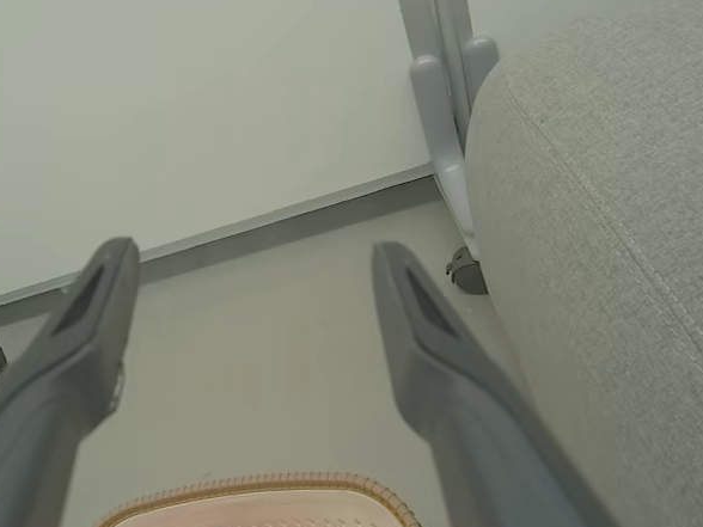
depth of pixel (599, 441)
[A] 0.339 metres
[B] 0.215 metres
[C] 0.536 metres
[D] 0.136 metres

A

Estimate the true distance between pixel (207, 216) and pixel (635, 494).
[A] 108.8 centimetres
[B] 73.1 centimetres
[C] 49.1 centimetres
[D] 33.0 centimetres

B

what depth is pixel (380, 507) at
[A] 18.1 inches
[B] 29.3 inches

A

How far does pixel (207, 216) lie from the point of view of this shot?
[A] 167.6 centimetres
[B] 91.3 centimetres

B

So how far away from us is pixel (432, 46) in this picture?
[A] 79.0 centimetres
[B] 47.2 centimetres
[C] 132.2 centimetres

A

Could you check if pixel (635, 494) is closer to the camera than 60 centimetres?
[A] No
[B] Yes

B

